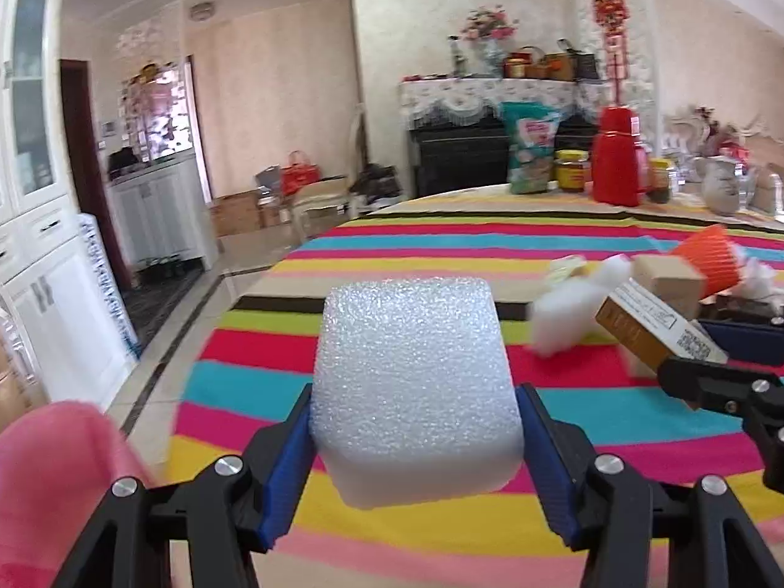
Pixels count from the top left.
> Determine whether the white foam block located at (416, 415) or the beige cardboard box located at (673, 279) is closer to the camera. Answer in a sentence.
The nearer one is the white foam block.
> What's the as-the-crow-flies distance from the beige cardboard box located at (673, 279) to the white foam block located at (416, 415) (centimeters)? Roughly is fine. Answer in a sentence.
That's roughly 26 cm.
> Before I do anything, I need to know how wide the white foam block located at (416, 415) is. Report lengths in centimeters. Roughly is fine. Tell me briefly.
Around 6 cm across.
